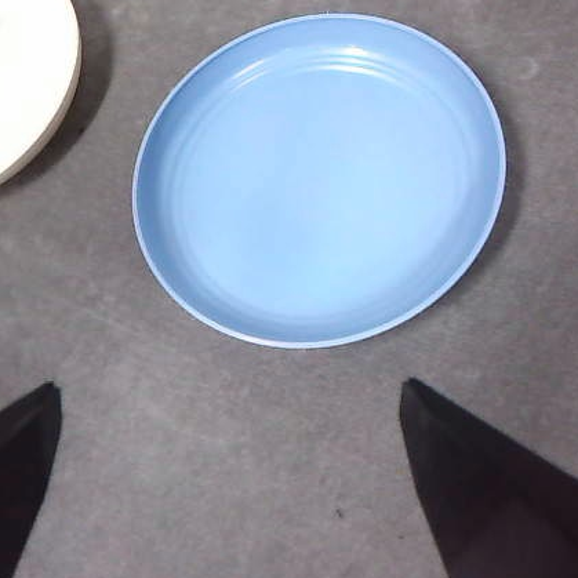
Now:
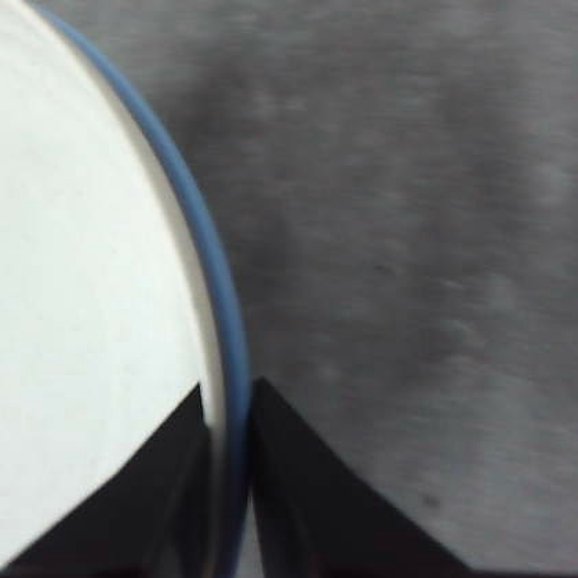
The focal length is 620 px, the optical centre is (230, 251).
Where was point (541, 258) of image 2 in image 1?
[504, 106]
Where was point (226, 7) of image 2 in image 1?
out of view
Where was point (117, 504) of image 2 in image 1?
on the gripper
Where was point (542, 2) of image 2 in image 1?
out of view
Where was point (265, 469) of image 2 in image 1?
on the gripper
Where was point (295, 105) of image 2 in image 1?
out of view
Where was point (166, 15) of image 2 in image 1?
out of view
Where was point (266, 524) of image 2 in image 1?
on the gripper
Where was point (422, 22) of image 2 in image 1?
out of view
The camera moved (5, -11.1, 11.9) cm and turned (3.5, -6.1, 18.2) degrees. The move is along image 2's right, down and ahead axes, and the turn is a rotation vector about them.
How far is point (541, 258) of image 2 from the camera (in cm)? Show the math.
Same point in image 1: (504, 106)
Lens distortion: small
Without the rotation = (504, 106) rotated by (-3.5, 6.1, -18.2) degrees = (524, 48)
Shift in y = 48 - 258 = -210 px
Pixels from centre = 48 - 251 = -203 px
Depth = (focal length * move down - pixels from centre * move ahead) / shift = (620 * (-11.1) - (-203) * 11.9) / (-210) = (-6882 - (-2415.7)) / (-210) = -4466.3 / (-210) = 21.3 cm
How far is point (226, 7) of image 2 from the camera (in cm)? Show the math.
Same point in image 1: out of view, so can't triangulate
Depth ≈ 31.9 cm
